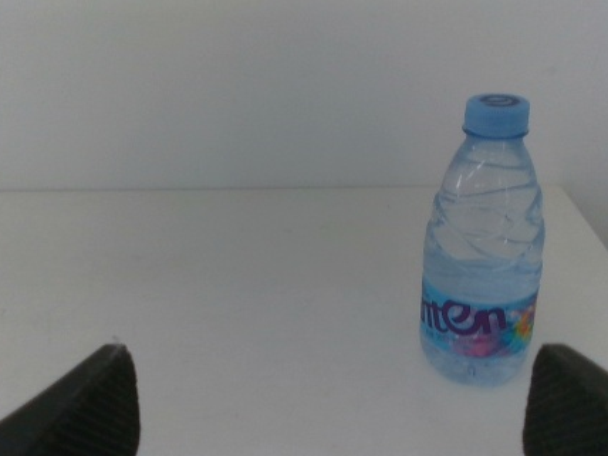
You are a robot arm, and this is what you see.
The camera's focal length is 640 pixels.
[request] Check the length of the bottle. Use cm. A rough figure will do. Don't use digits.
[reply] sixteen centimetres
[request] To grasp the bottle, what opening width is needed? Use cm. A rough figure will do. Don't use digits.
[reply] six centimetres
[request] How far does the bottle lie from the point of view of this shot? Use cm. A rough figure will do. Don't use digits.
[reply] thirty-three centimetres
